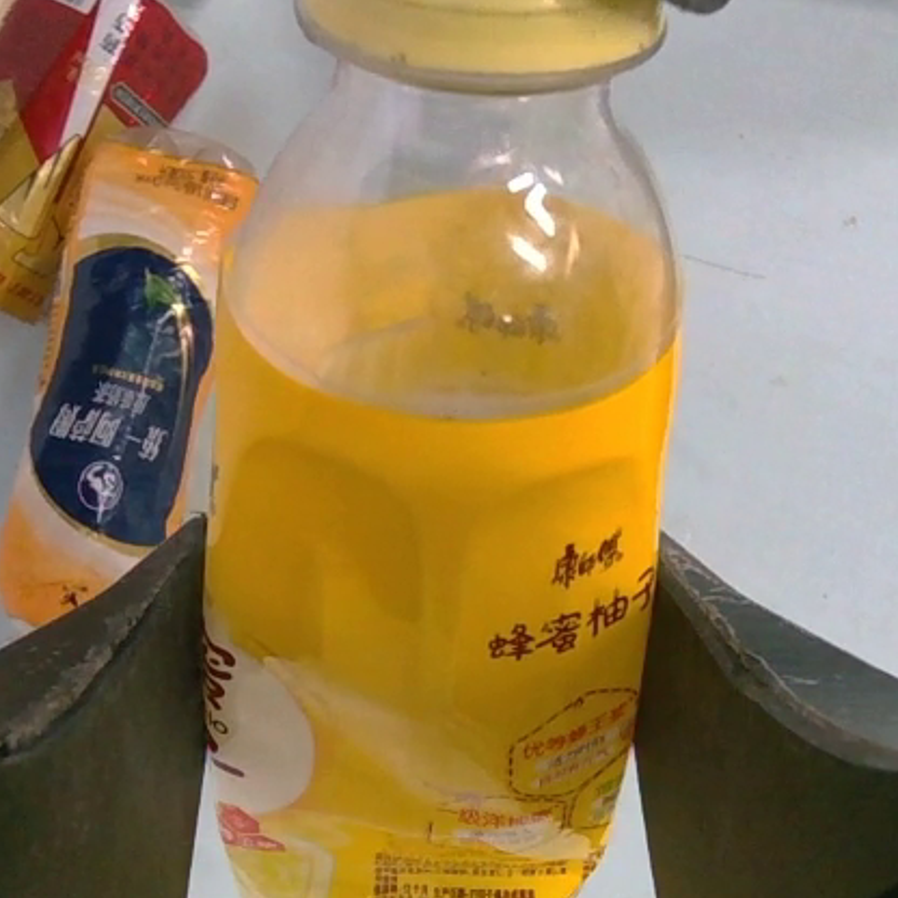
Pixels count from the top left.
Does the dark-blue label have a width smaller than 0.1 m?
[A] Yes
[B] No
A

Toward which side of the frame must the yellow bottle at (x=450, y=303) be moved to get to the dark-blue label? Select left or right.
[A] right
[B] left
B

Taking the yellow bottle as the reference, is the dark-blue label farther or closer from the camera's point of view?
[A] closer
[B] farther
B

